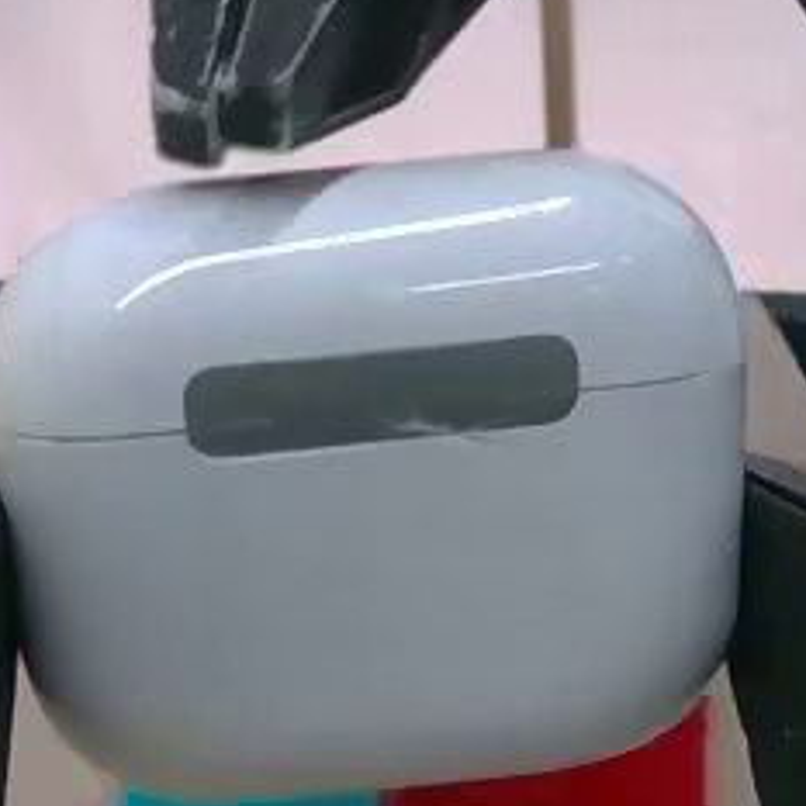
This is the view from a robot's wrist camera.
the white case at pixel 371,451_width:
4.9 cm
lens-to-white case at pixel 371,451 distance:
8.8 cm
